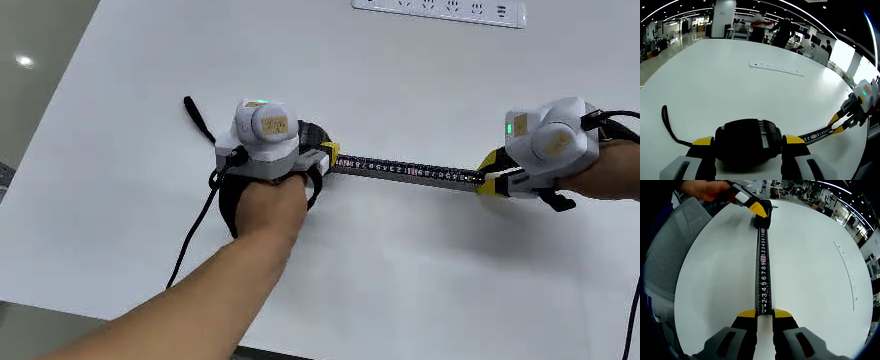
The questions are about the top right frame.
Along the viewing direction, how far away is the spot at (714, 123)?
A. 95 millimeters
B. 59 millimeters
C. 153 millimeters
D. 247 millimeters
C
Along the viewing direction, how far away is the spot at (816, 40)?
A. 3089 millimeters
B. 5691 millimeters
A
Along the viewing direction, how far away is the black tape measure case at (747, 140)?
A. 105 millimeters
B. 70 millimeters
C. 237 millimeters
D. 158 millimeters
B
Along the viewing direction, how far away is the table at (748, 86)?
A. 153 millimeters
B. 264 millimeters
B
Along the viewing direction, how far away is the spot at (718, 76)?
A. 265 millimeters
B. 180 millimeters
A
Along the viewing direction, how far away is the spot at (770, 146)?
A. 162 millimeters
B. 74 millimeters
B
